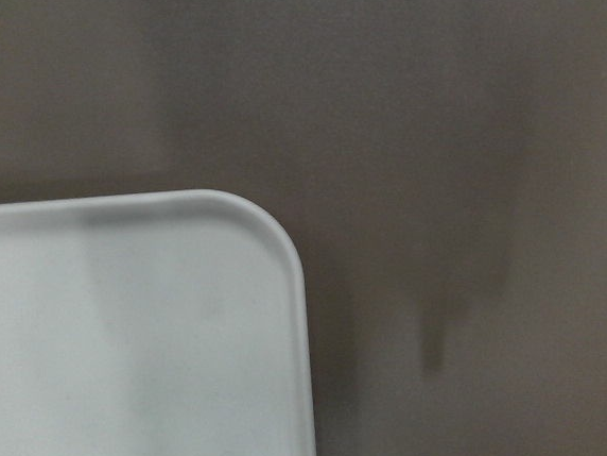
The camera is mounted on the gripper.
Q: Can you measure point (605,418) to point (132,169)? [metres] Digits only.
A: 0.207
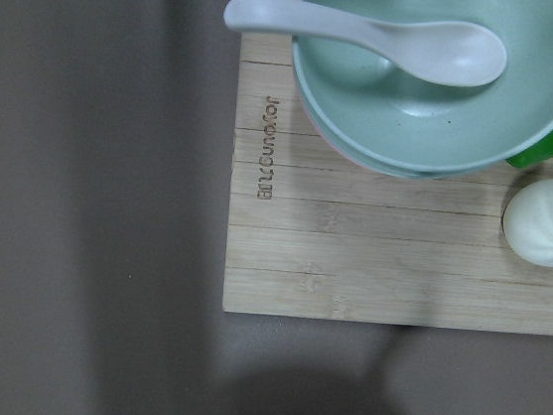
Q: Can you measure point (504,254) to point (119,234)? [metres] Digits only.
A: 0.279
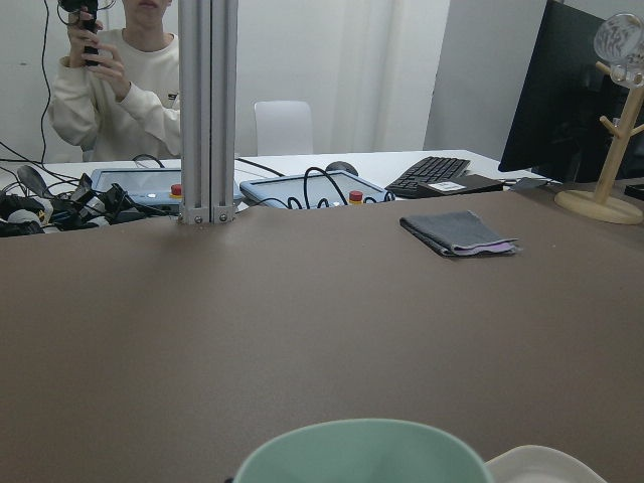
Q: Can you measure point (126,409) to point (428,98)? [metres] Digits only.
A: 2.315
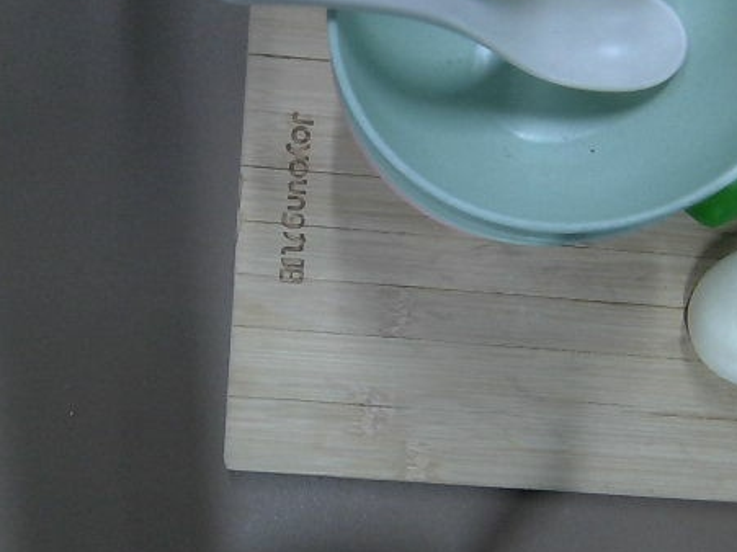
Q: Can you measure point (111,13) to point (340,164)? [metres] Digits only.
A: 0.114
